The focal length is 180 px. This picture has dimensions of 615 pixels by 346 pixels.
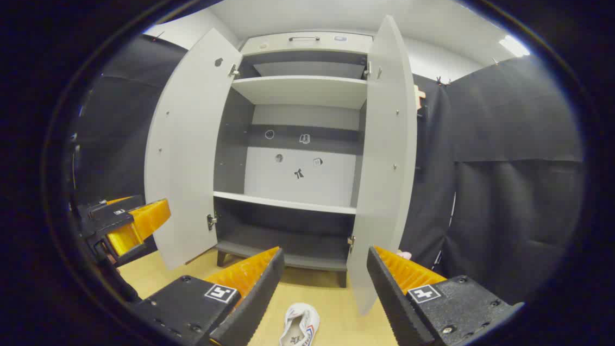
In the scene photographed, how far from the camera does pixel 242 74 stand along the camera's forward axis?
538 mm

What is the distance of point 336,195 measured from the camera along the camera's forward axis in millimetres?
746

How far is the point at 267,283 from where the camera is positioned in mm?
96

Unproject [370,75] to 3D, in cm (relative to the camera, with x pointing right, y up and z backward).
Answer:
(17.7, 33.5, -41.6)

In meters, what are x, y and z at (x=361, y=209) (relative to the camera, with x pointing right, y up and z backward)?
(0.134, -0.105, -0.411)

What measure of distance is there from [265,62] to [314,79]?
0.946ft

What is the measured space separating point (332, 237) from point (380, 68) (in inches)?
26.47

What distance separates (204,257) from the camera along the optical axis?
1.763ft

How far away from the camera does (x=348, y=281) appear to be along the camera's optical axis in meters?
0.484

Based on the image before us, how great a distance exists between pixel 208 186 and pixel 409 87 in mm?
577

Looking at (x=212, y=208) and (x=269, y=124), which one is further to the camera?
(x=269, y=124)

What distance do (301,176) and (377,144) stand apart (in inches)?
18.54

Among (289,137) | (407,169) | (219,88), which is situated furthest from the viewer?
(289,137)

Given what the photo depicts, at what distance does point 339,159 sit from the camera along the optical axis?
0.744 metres

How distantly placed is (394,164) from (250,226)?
25.56 inches

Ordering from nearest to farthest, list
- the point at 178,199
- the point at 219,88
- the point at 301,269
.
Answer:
the point at 178,199 < the point at 219,88 < the point at 301,269

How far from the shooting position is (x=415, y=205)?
902mm

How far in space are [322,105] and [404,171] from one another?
24.62 inches

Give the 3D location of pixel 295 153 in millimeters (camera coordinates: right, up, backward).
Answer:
(-53, 96, -771)

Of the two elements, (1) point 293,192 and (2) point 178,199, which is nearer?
(2) point 178,199

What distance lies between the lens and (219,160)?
0.551m

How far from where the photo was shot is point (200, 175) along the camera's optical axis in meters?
0.442

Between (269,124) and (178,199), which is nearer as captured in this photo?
(178,199)
